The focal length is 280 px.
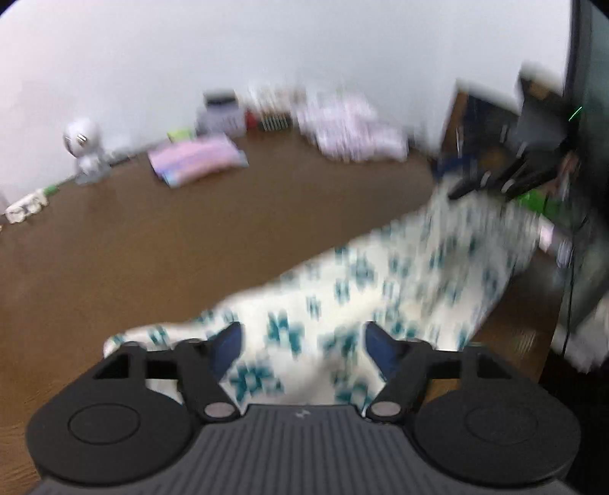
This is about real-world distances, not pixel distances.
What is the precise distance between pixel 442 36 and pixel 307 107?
0.91m

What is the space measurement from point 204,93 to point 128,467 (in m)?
0.74

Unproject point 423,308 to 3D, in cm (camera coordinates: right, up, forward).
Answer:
(10.8, -4.7, 24.3)

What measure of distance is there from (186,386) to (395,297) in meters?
0.21

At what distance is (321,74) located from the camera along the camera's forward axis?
0.74 metres

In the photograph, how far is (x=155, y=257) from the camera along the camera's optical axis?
0.29 metres

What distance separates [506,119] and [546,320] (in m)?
0.24

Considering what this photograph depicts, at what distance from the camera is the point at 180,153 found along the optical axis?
441mm

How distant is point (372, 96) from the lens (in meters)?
0.90

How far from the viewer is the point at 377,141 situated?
53.0 centimetres

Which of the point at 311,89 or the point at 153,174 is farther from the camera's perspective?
the point at 311,89

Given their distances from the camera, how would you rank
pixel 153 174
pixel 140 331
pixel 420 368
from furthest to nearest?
pixel 153 174 → pixel 140 331 → pixel 420 368

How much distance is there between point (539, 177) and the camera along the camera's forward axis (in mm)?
199

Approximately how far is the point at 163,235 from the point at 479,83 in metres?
1.31

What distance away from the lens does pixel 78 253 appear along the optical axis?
289mm

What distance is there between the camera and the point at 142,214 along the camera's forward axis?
0.35 metres

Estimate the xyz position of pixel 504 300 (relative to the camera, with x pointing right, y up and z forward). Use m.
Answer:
(0.218, -0.048, 0.257)

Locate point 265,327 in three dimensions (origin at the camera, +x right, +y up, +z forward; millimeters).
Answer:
(-32, -55, 223)

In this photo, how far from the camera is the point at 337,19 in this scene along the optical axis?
2.089ft

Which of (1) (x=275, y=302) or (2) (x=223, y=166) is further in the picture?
(2) (x=223, y=166)

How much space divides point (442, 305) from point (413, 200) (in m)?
0.20

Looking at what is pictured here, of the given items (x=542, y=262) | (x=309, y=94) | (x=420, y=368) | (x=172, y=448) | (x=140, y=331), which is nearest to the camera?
(x=172, y=448)

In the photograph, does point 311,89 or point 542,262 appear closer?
point 542,262
